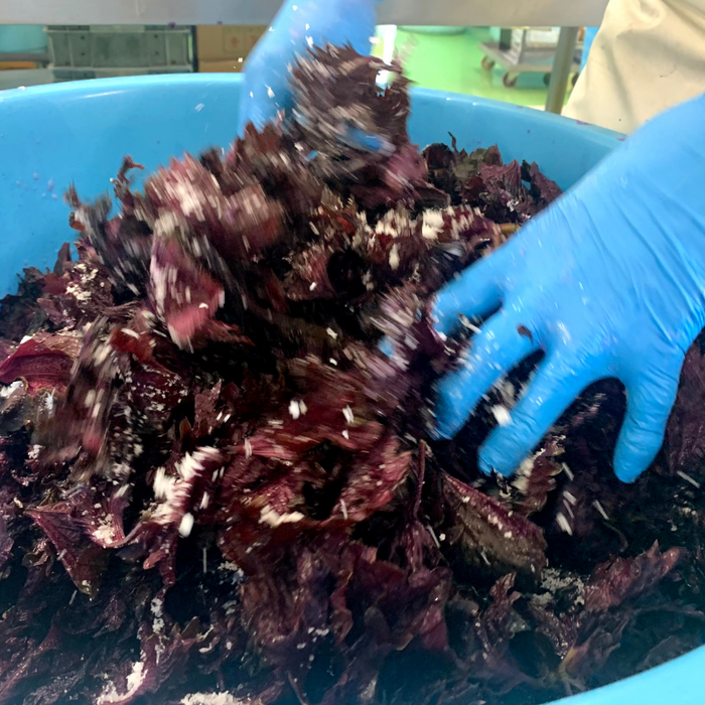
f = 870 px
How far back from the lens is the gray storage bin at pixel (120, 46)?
10.4ft.
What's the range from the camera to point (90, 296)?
6.5ft.
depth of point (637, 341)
6.2ft.
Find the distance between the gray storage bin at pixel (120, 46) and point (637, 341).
7.3ft.
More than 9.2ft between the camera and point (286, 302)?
No.
